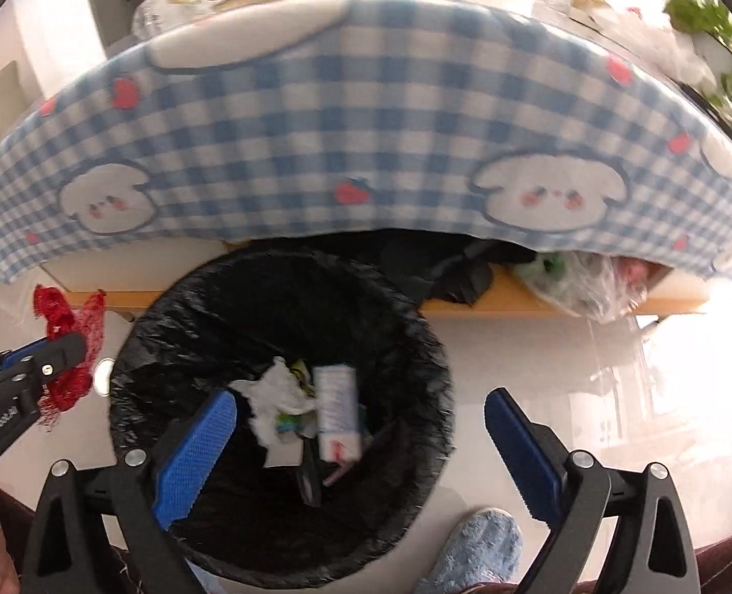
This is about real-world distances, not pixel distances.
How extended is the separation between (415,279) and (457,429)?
0.858ft

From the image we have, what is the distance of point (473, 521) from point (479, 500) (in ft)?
0.163

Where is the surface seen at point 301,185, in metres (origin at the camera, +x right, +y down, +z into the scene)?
(-0.039, -0.069, 0.183)

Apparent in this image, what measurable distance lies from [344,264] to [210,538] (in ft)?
0.841

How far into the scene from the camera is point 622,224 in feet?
0.620

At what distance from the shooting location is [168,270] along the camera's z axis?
320 millimetres

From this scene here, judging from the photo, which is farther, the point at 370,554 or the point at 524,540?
the point at 524,540

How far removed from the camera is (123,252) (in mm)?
284

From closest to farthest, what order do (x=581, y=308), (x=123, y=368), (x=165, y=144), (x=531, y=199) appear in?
(x=165, y=144)
(x=531, y=199)
(x=123, y=368)
(x=581, y=308)

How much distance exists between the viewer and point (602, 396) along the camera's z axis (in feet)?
1.476

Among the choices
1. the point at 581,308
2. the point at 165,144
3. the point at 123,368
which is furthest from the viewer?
the point at 581,308

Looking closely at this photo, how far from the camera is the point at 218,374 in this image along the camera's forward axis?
31.3 cm

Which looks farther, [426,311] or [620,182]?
[426,311]

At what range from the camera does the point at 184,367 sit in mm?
265

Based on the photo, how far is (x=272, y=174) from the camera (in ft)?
0.571

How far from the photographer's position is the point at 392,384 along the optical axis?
262mm

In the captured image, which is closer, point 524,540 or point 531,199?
point 531,199

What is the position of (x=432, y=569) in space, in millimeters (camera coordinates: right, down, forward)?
(99, 401, 324)

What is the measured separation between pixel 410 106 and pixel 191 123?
118 millimetres

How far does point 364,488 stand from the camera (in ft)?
0.800

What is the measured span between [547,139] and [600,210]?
87mm

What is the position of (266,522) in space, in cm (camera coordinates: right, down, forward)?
(-9.8, 22.0, 23.8)

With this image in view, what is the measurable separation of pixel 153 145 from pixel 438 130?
0.168 metres
